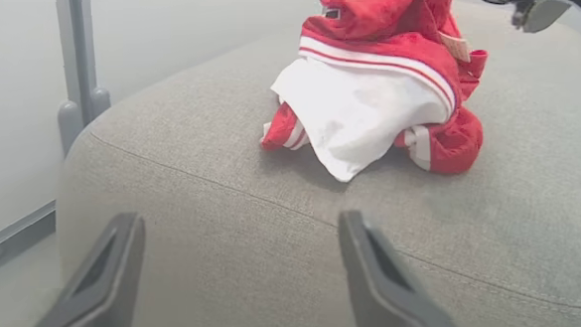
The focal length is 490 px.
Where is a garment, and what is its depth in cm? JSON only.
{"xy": [380, 81], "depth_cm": 39.9}
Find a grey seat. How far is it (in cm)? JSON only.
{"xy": [512, 235], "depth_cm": 36.1}
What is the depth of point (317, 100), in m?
0.402
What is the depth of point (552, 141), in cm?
47.7
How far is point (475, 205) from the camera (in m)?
0.382
